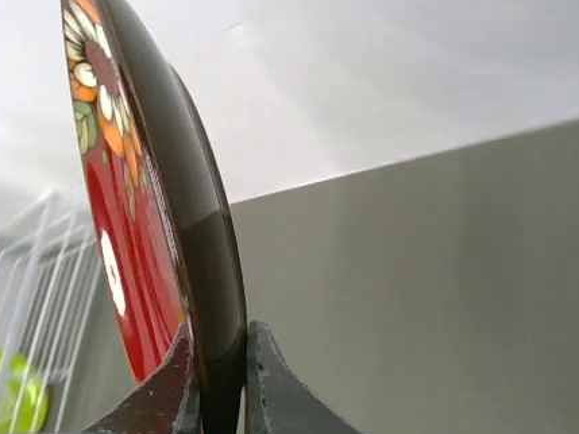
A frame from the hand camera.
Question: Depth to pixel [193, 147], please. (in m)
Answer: approx. 0.114 meters

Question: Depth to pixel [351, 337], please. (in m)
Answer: approx. 0.386 meters

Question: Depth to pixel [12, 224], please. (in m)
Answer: approx. 0.814 meters

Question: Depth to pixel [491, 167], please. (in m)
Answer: approx. 0.364 meters

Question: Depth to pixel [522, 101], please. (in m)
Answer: approx. 0.337 meters

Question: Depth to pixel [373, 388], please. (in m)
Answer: approx. 0.356 meters

